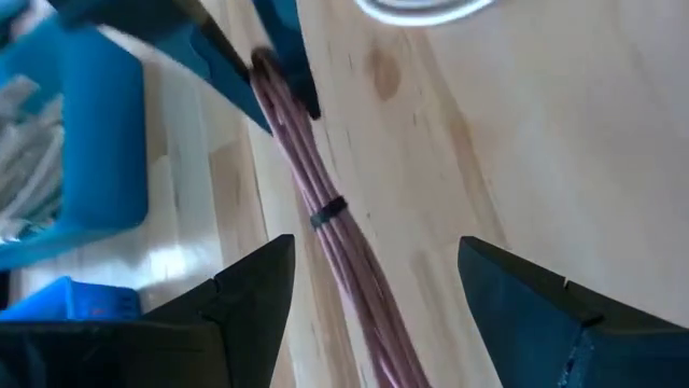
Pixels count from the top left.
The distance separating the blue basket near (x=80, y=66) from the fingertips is 30 cm.
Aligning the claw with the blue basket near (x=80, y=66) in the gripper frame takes 22 cm left and 6 cm up.
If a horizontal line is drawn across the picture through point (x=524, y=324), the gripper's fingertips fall above it.
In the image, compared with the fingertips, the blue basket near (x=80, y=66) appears higher.
